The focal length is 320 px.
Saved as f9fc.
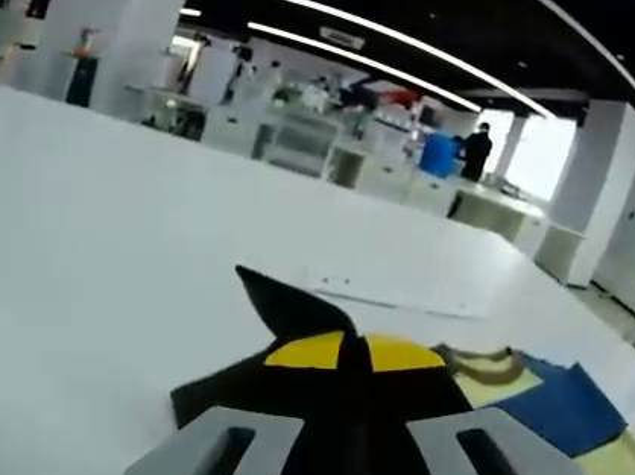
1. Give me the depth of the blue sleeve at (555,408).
Maybe 26.7 centimetres.
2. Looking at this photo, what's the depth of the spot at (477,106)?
It's 497.3 centimetres away.
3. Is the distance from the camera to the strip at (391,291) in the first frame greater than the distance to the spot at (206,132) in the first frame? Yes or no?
No.
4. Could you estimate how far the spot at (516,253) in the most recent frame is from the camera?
90.7 centimetres, roughly.
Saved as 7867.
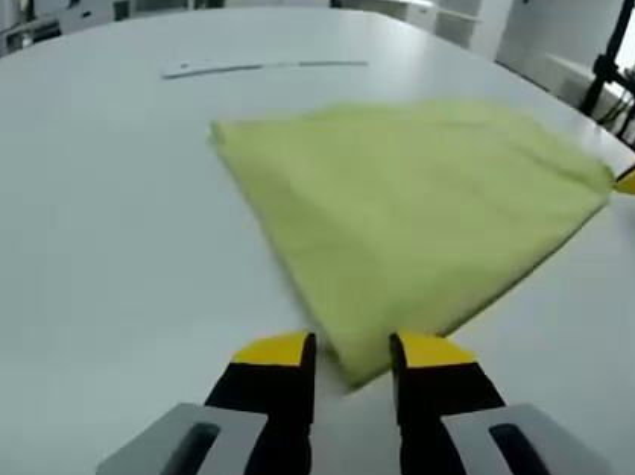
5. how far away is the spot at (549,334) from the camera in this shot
The spot at (549,334) sits about 14.1 centimetres away.
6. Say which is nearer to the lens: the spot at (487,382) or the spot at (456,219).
The spot at (487,382) sits closer.
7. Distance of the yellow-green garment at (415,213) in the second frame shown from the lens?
It's about 19.7 centimetres away.
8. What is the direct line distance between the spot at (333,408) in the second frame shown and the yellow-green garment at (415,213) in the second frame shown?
That's roughly 13.0 centimetres.
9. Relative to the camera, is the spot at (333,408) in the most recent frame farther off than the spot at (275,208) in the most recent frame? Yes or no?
No.
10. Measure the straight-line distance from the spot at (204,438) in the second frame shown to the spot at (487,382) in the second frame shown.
roughly 7.6 centimetres
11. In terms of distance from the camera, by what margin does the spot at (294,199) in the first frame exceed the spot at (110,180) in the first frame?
About 23.7 centimetres.
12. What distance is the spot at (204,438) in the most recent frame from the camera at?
Roughly 5.9 centimetres from the viewpoint.
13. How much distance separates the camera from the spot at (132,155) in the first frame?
Estimated at 63.5 centimetres.
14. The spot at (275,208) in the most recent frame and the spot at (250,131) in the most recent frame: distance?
That's roughly 9.0 centimetres.
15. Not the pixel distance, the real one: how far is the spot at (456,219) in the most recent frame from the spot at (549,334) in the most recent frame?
~9.8 centimetres
